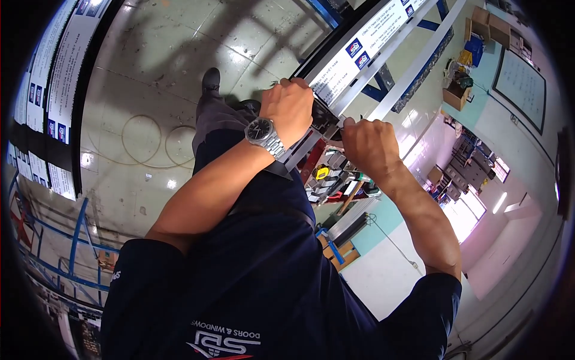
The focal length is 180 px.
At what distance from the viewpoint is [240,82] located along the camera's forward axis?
1.013 metres

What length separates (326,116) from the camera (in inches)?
14.26

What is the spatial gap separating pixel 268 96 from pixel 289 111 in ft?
0.142

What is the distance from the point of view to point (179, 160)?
1.163 meters

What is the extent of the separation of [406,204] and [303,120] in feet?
0.667

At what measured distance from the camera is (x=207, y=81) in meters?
0.884

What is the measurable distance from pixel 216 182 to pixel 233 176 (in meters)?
0.025

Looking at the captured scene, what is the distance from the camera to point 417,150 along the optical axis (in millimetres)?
3812

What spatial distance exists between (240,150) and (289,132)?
7.4 centimetres

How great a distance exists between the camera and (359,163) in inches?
10.81

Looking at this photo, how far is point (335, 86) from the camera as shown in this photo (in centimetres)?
35.5

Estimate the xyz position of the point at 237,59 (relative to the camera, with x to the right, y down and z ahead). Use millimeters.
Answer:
(-310, -670, 895)

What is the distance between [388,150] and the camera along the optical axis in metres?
0.248

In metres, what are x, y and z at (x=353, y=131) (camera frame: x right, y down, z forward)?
(0.099, -0.067, 0.269)

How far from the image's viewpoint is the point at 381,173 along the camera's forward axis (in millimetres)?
247

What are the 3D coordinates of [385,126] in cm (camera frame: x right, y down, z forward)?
(15.4, -7.5, 26.0)

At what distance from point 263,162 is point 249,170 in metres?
0.022
